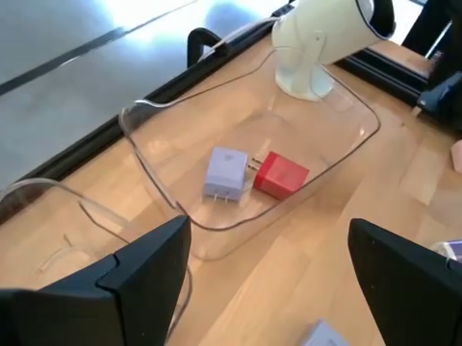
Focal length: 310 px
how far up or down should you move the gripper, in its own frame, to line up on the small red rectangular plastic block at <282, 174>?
down by 7.4 centimeters
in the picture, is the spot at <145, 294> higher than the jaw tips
no
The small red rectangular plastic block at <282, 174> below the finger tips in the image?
no
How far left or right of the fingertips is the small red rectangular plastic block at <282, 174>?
right by 4.2 centimeters
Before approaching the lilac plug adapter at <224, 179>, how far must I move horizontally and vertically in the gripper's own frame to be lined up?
left by 2.9 centimeters and down by 7.4 centimeters
